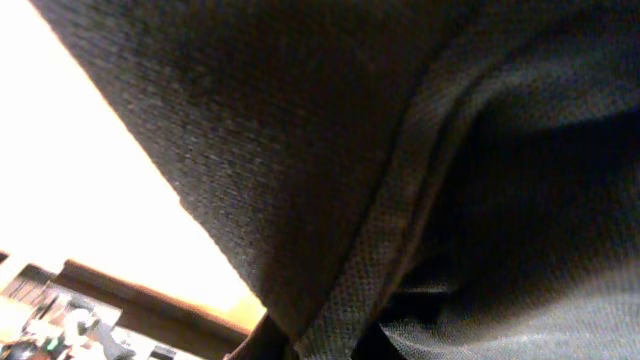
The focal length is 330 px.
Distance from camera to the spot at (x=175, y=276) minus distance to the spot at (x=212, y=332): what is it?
-3.8 centimeters.

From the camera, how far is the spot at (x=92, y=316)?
23.2 centimeters.

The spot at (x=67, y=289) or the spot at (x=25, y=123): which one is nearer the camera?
The spot at (x=25, y=123).

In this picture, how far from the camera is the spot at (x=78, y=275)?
22.2 centimeters.

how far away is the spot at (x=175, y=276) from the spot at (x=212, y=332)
6.5 centimeters.

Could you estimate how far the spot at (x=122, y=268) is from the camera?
21.3 centimeters.

